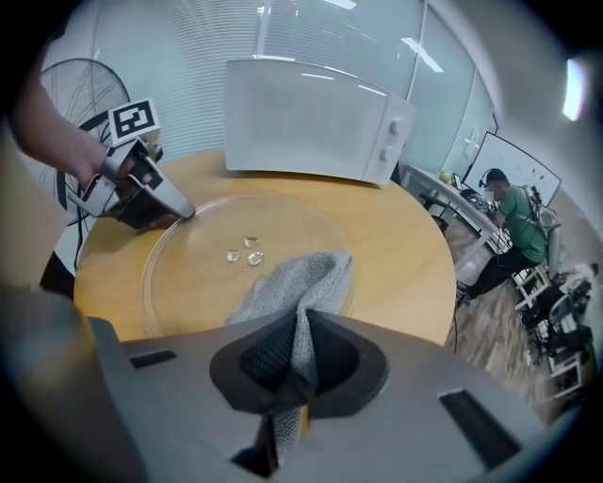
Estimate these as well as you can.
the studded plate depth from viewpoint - Not in view
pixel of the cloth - <293, 282>
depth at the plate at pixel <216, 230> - 7.1 inches
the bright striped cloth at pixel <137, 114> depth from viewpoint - Not in view
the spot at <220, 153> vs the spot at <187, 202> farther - The spot at <220, 153>
